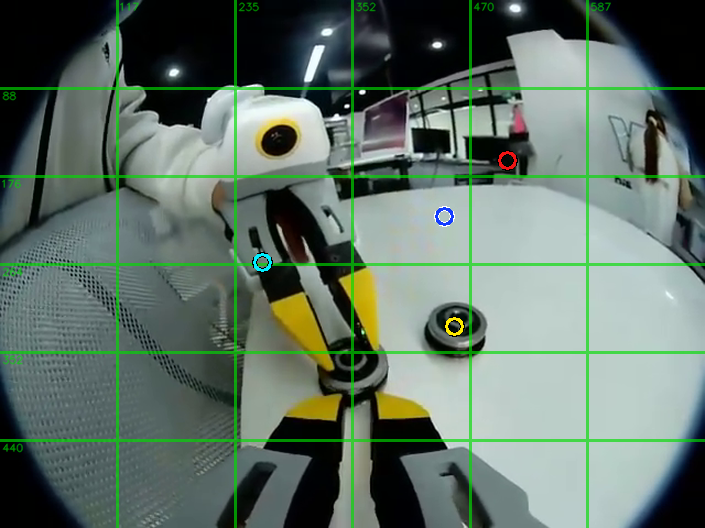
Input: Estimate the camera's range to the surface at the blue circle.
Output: 40.7 cm
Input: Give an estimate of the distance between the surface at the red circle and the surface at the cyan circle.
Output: 266.8 cm
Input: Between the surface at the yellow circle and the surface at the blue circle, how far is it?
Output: 32.4 cm
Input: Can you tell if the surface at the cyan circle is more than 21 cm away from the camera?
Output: no
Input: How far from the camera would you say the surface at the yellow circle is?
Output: 13.9 cm
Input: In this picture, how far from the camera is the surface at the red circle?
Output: 182.6 cm
